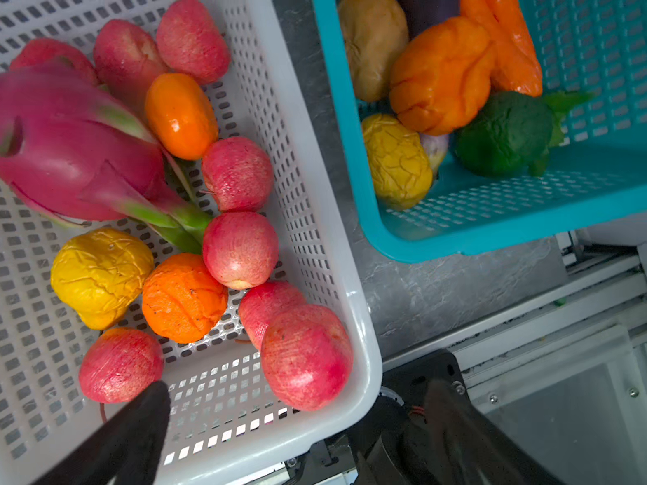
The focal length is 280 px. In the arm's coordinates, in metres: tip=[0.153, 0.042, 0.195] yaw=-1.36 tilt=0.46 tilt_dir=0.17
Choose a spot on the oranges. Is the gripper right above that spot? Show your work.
Oranges: at (183, 297)
Going straight down, the gripper lands at: (291, 325)
Offset right in the image ≈ -0.083 m
Offset up in the image ≈ 0.007 m
Image right, in the arm's axes = (cos(yaw), sin(yaw)) = (cos(-1.36), sin(-1.36)) = (0.209, -0.978)
Image up, in the arm's axes = (-sin(yaw), cos(yaw)) = (0.978, 0.209)
Move = offset right × image right + offset up × image up = -0.083 × (0.209, -0.978) + 0.007 × (0.978, 0.209) = (-0.011, 0.083) m
Target = tip + move = (0.153, 0.042) + (-0.011, 0.083) = (0.142, 0.125) m
Distance to move = √((-0.011)² + 0.083²) = 0.084 m
Lined up (within 0.02 m)? 0.084 ≥ 0.02, so no
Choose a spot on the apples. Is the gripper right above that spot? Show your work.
Apples: at (306, 355)
Going straight down, the gripper lands at: (291, 325)
Offset right in the image ≈ 0.009 m
Offset up in the image ≈ -0.013 m
Image right, in the arm's axes = (cos(yaw), sin(yaw)) = (cos(-1.36), sin(-1.36)) = (0.209, -0.978)
Image up, in the arm's axes = (-sin(yaw), cos(yaw)) = (0.978, 0.209)
Move = offset right × image right + offset up × image up = 0.009 × (0.209, -0.978) + (-0.013) × (0.978, 0.209) = (-0.011, -0.012) m
Target = tip + move = (0.153, 0.042) + (-0.011, -0.012) = (0.142, 0.030) m
Distance to move = √((-0.011)² + (-0.012)²) = 0.016 m
Lined up (within 0.02 m)? 0.016 < 0.02, so yes
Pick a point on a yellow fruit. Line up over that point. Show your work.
Yellow fruit: at (101, 273)
Going straight down, the gripper lands at: (291, 325)
Offset right in the image ≈ -0.141 m
Offset up in the image ≈ 0.025 m
Image right, in the arm's axes = (cos(yaw), sin(yaw)) = (cos(-1.36), sin(-1.36)) = (0.209, -0.978)
Image up, in the arm's axes = (-sin(yaw), cos(yaw)) = (0.978, 0.209)
Move = offset right × image right + offset up × image up = -0.141 × (0.209, -0.978) + 0.025 × (0.978, 0.209) = (-0.005, 0.143) m
Target = tip + move = (0.153, 0.042) + (-0.005, 0.143) = (0.148, 0.185) m
Distance to move = √((-0.005)² + 0.143²) = 0.143 m
Lined up before moving (within 0.02 m)? 0.143 ≥ 0.02, so no
